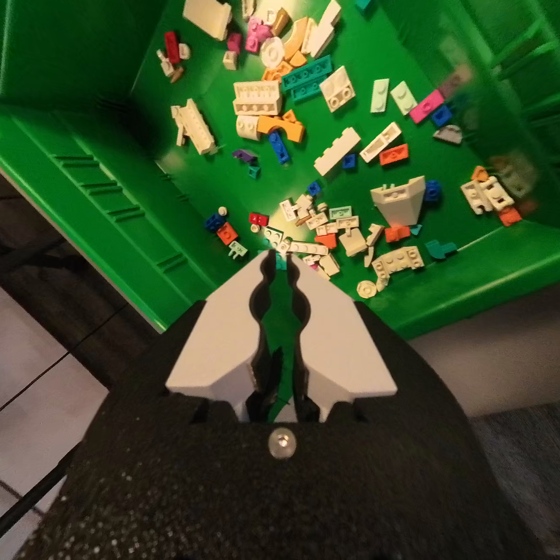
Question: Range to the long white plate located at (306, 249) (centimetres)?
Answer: I'd estimate 19.9 centimetres.

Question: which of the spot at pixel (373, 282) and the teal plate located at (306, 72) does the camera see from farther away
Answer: It's the spot at pixel (373, 282).

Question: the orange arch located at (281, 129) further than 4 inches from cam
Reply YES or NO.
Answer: YES.

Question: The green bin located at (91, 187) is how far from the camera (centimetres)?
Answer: The camera is 16.2 centimetres from the green bin located at (91, 187).

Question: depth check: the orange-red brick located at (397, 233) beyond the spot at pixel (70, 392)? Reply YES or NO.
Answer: NO.

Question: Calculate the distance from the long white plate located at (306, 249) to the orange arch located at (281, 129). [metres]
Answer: Around 0.090 metres.

